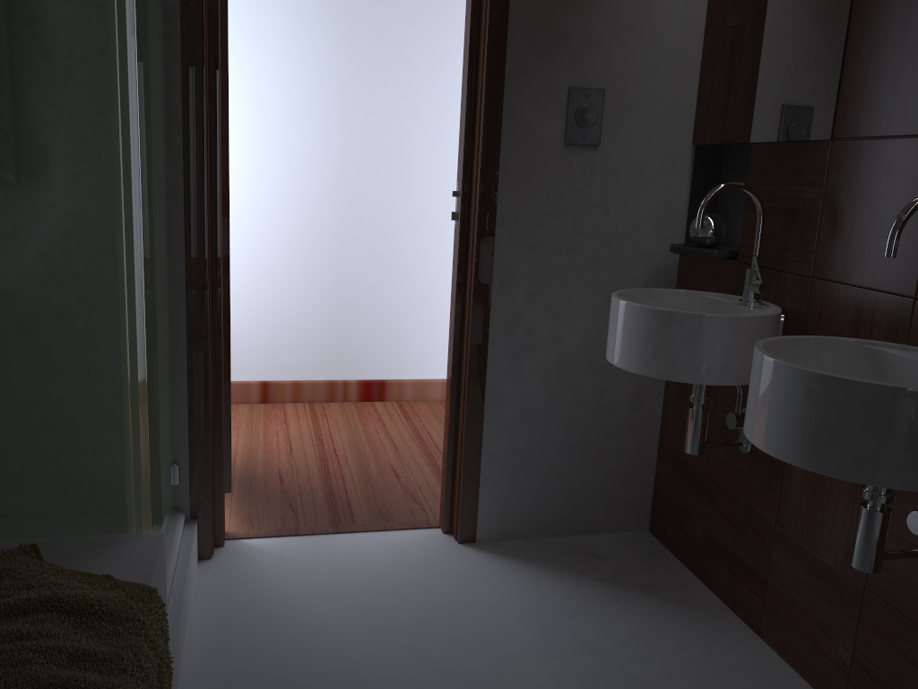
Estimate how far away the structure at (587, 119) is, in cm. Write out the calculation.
Endpoints: (587, 87), (583, 145)
Actual span ≈ 16.8 cm
Span in pixels = √((587 - 583)² + (145 - 87)²) = 58 px
Focal length ≈ 800 px
Distance = focal length × actual span / span in pixels = 800 × 16.8 / 58 = 231.7 cm
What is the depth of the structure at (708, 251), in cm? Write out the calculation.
Endpoints: (669, 247), (737, 254)
Actual span ≈ 20.1 cm
Span in pixels = √((737 - 669)² + (254 - 247)²) = 68 px
Distance = focal length × actual span / span in pixels = 800 × 20.1 / 68 = 236.5 cm
